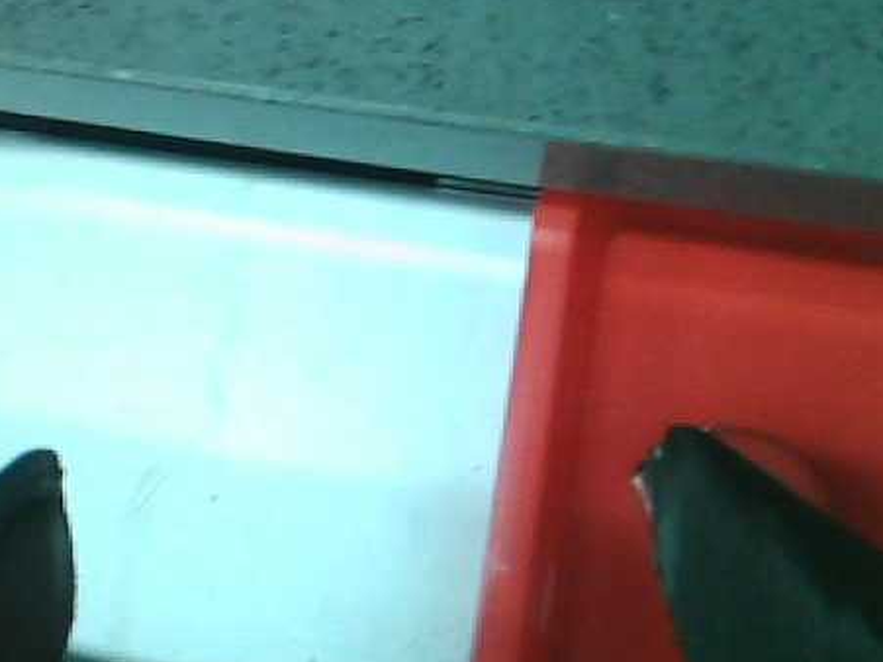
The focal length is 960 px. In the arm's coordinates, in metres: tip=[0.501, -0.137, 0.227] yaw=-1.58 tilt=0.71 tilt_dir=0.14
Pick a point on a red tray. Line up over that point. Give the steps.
Red tray: at (836, 341)
Going straight down, the gripper lands at: (458, 560)
Error right in the image ≈ 0.122 m
Error up in the image ≈ 0.064 m
Image right, in the arm's axes = (cos(yaw), sin(yaw)) = (cos(-1.58), sin(-1.58)) = (-0.009, -1.000)
Image up, in the arm's axes = (-sin(yaw), cos(yaw)) = (1.000, -0.009)
Move = error right × image right + error up × image up = 0.122 × (-0.009, -1.000) + 0.064 × (1.000, -0.009) = (0.063, -0.123) m
Goal = tip + move = (0.501, -0.137) + (0.063, -0.123) = (0.564, -0.260) m
Length of the move = √(0.063² + (-0.123)²) = 0.138 m
Already lined up (within 0.02 m)? 0.138 ≥ 0.02, so no
